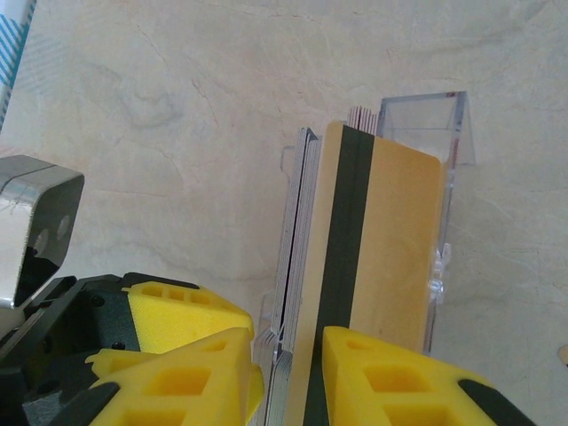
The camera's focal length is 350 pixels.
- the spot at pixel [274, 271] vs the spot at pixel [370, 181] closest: spot at pixel [370, 181]
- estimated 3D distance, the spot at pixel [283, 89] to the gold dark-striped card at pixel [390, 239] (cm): 16.7
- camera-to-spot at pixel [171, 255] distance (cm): 28.5
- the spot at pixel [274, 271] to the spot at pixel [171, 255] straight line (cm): 9.9
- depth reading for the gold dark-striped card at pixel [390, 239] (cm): 10.4
